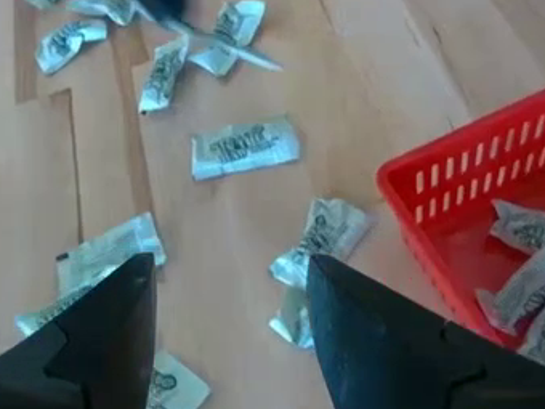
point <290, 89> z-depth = 12.4 in
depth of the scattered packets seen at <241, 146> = 11.6 in
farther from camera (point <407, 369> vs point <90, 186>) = Point <90, 186>
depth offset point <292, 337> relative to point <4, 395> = 8.1 in
